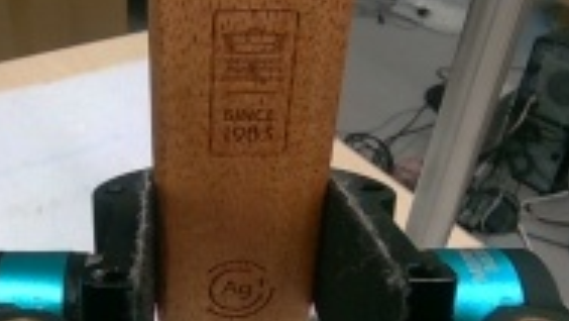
what is distance between point <516, 234> and point <122, 158>
(Unit: centimeters) Digits only. 126.2
What's the depth of point <301, 174> in this frame in centimeters? Digits only. 9.0
Could you check if point <516, 234> is closer to the camera than 90 cm? no
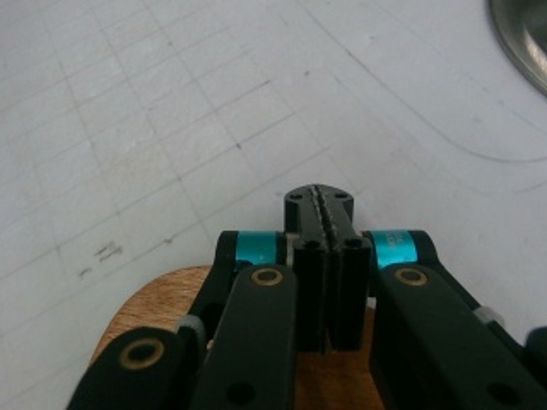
what is distance between point <182, 308> and point <270, 173>
(Unit: centimeters) Digits only. 5.3
What's the depth of point <270, 173> in this frame in centimeters? Digits only. 12.5
Could you check if point <431, 205> is closer to the camera than 20 cm? yes
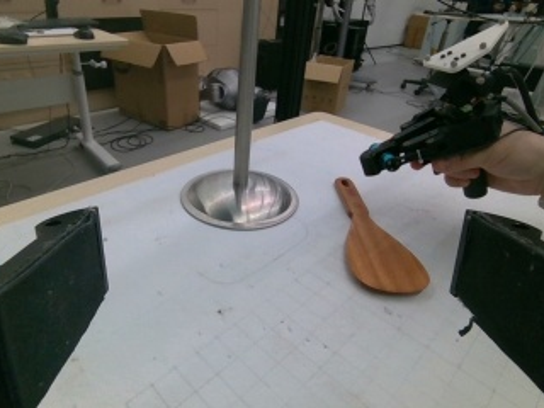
what is distance between point <532, 198> and point <116, 164>
(Unit: centimeters) Digits only. 169.5
What's the depth of point <408, 318> in this frame in centimeters? Digits only. 32.7
Could you check if point <186, 29> is closer to the camera than 100 cm? no
